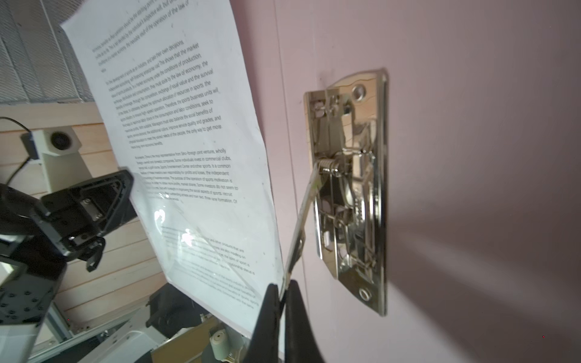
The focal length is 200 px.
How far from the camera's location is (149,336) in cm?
36.8

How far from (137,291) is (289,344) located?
857 mm

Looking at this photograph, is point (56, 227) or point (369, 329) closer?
point (369, 329)

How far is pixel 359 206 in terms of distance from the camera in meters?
0.09

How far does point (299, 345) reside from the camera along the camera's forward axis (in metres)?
0.06

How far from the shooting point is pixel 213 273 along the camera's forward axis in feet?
0.70

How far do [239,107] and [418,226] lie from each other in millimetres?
106

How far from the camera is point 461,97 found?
0.05m

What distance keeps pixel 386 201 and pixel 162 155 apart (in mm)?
186

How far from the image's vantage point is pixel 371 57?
0.229 ft

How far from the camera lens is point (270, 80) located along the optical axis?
4.20 inches

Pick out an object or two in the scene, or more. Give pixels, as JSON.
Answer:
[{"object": "clip lever", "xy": [305, 213]}]

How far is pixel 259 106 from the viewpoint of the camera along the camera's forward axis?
0.385 feet

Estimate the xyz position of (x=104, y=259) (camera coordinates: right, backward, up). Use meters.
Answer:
(-0.521, -0.613, -0.232)

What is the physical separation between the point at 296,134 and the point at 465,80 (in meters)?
0.06

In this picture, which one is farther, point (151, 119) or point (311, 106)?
point (151, 119)

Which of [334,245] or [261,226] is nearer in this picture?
[334,245]

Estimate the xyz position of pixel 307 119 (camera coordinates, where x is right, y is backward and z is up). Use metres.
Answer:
(0.013, -0.088, 0.024)
